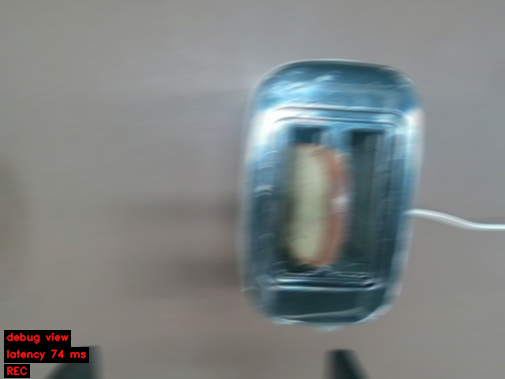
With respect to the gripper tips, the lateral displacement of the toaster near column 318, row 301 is 0.085m to the right.
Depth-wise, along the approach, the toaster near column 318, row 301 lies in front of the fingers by 0.215m.
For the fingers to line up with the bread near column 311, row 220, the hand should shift 0.071m to the right.
